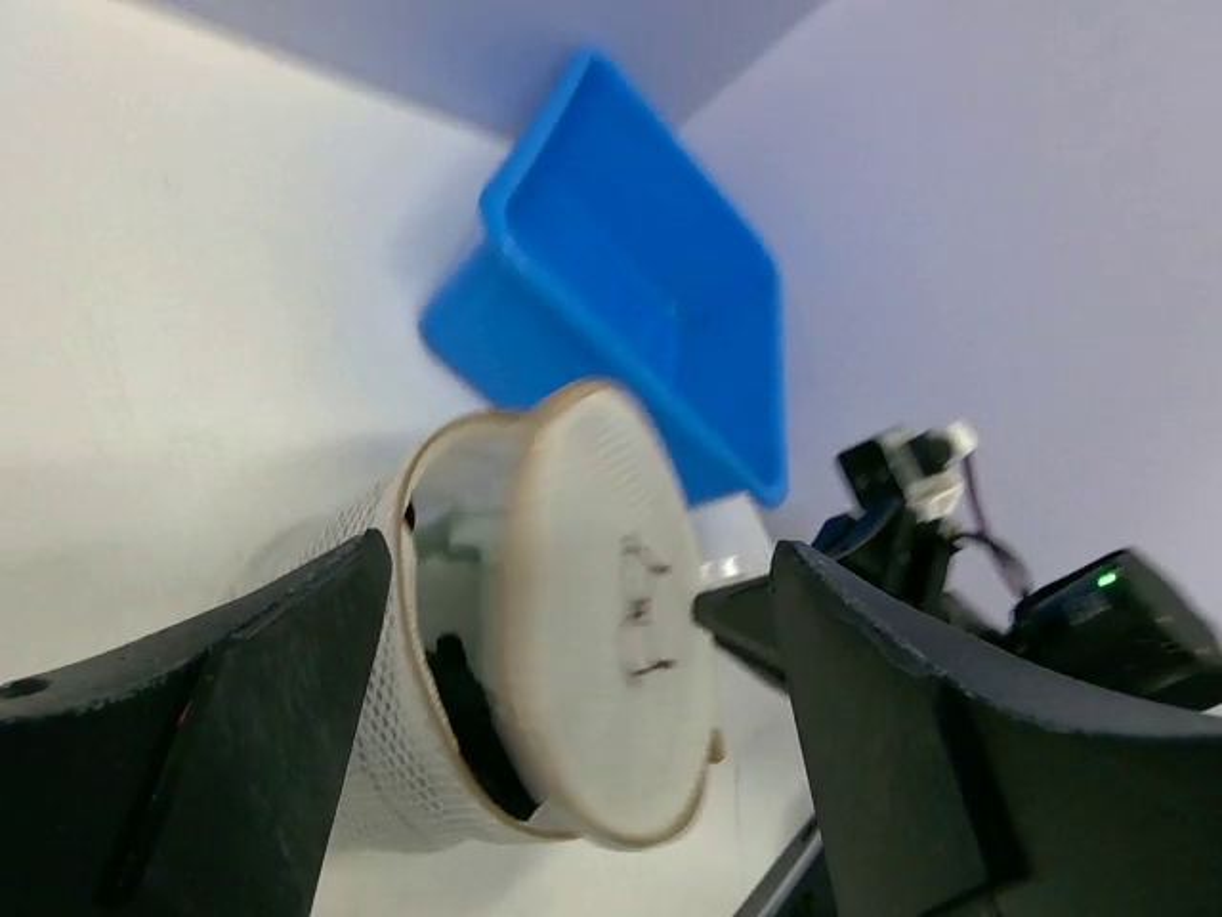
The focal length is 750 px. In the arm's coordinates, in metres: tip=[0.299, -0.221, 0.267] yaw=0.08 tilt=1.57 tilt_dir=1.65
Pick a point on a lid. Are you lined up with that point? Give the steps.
Lid: at (600, 658)
Going straight down, the gripper lands at: (120, 798)
Gap right in the image ≈ 0.077 m
Gap up in the image ≈ 0.027 m
Image right, in the arm's axes = (cos(yaw), sin(yaw)) = (cos(0.08), sin(0.08)) = (0.997, 0.080)
Image up, in the arm's axes = (-sin(yaw), cos(yaw)) = (-0.080, 0.997)
Move = gap right × image right + gap up × image up = 0.077 × (0.997, 0.080) + 0.027 × (-0.080, 0.997) = (0.075, 0.033) m
New position = tip + move = (0.299, -0.221) + (0.075, 0.033) = (0.374, -0.188) m
Distance to move = √(0.075² + 0.033²) = 0.082 m
Lined up (within 0.02 m)? 0.082 ≥ 0.02, so no
